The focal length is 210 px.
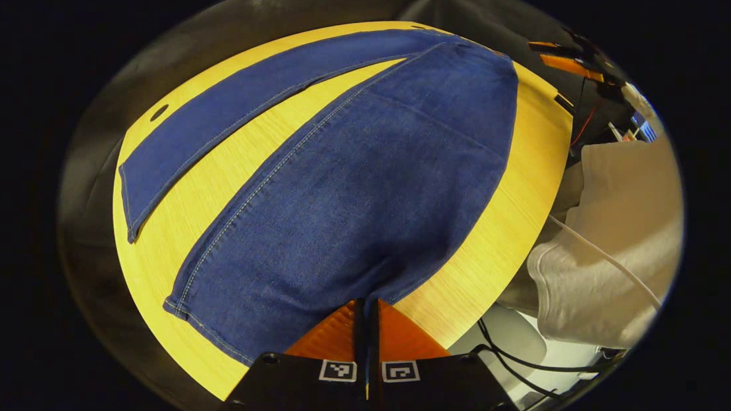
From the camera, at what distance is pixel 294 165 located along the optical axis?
17.4cm

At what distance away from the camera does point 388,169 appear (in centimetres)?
17.5

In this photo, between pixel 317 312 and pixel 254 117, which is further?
pixel 254 117

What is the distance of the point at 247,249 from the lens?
0.145 meters

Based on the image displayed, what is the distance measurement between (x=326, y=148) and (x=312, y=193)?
5.1 cm

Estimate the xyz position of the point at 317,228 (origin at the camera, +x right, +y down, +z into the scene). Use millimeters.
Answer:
(-35, 19, 152)

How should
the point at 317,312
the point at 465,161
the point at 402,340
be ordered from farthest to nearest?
the point at 465,161 > the point at 317,312 > the point at 402,340

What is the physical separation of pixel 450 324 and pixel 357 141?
192mm

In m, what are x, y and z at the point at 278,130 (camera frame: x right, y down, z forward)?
(-0.094, -0.094, 0.203)

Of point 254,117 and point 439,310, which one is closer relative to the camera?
point 439,310

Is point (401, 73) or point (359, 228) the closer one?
point (359, 228)

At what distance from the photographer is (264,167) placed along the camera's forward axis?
0.578 ft

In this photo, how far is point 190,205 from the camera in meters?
0.168

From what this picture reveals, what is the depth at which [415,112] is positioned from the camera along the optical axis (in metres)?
0.201

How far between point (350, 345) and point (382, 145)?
6.88 inches

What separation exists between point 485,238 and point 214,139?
0.318 metres

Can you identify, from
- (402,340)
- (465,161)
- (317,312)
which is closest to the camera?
(402,340)

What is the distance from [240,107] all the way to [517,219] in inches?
14.32

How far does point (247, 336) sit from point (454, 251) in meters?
0.181

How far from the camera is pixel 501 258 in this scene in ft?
0.481

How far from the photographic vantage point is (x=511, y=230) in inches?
6.15

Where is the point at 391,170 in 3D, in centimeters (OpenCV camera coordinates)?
(2.2, -3.4, 17.4)

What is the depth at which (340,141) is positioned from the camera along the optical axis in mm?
184
